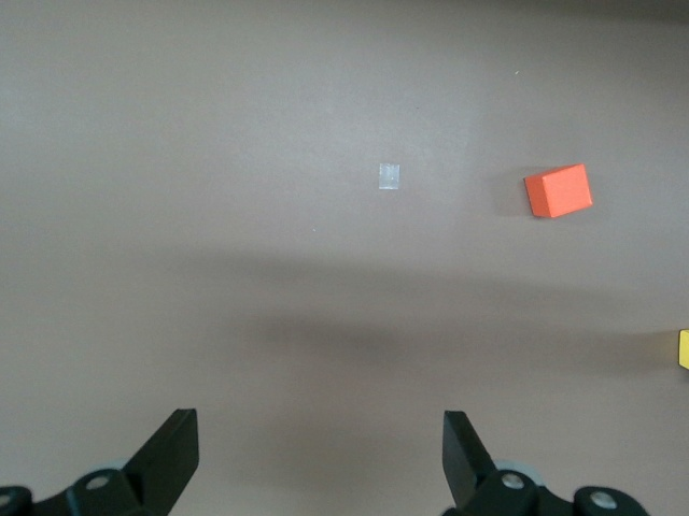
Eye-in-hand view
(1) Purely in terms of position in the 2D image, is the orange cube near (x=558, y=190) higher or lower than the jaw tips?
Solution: higher
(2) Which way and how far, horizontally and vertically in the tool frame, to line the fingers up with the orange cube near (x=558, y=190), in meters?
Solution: right by 0.247 meters / up by 0.116 meters
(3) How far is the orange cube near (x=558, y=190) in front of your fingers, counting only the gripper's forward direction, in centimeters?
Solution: ~31.5 centimeters
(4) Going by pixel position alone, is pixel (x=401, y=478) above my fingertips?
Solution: no
